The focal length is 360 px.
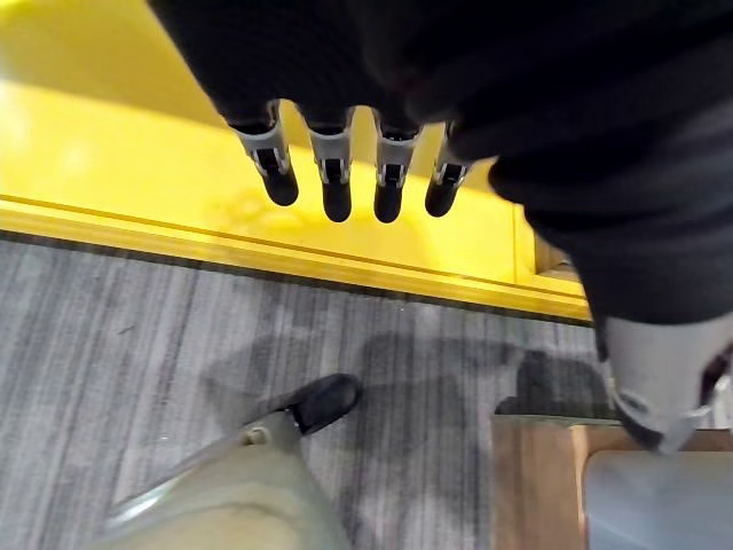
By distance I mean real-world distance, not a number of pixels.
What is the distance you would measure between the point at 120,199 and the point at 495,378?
22.61 inches

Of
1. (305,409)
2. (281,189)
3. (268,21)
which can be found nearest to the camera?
(268,21)

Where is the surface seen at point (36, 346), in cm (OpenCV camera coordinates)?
(-45.5, 6.8, 47.9)

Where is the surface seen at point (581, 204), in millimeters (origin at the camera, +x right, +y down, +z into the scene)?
(38, -17, 66)

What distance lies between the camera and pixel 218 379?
1.713ft

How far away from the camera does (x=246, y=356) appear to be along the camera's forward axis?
0.538 m

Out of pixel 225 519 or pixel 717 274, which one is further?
pixel 225 519

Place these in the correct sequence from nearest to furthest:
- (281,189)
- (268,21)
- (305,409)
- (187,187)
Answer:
(268,21), (281,189), (187,187), (305,409)

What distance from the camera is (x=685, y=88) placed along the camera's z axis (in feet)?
0.156

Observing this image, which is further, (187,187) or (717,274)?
(187,187)

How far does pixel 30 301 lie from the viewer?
489 millimetres

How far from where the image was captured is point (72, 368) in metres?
0.483

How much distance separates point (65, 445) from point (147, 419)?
96 mm

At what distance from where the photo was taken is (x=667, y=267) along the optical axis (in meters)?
0.068

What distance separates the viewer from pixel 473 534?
21.75 inches

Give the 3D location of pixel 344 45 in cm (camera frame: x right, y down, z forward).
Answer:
(-0.5, -4.2, 6.0)

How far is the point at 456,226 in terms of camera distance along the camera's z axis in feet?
1.404

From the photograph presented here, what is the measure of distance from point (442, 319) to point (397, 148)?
1.650 ft

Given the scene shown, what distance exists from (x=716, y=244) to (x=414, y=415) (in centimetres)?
54.9

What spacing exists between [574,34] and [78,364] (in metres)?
0.625

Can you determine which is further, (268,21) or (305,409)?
(305,409)

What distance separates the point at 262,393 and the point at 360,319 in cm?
18.6

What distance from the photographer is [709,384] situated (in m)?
0.089
